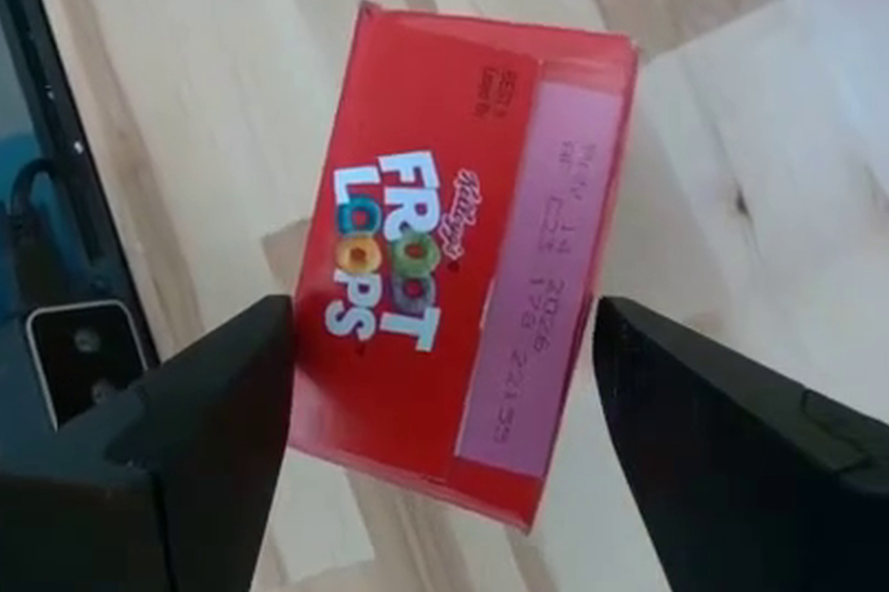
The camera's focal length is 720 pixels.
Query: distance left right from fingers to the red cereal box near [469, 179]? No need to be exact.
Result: right 2 millimetres
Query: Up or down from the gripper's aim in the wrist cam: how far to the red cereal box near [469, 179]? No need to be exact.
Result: up 24 millimetres
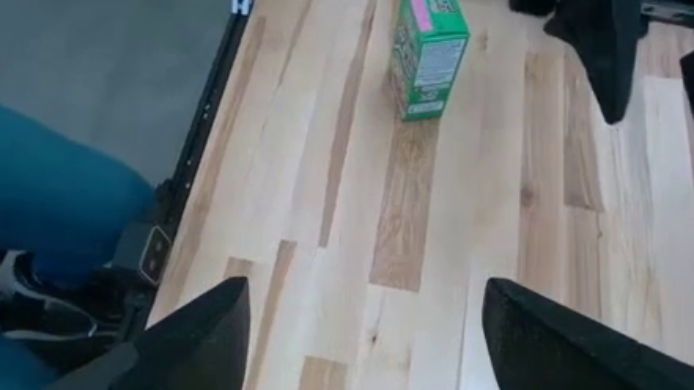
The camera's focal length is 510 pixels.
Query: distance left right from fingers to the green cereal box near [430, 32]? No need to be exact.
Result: right 81 millimetres
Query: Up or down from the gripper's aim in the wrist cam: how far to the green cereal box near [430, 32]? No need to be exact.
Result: up 49 millimetres
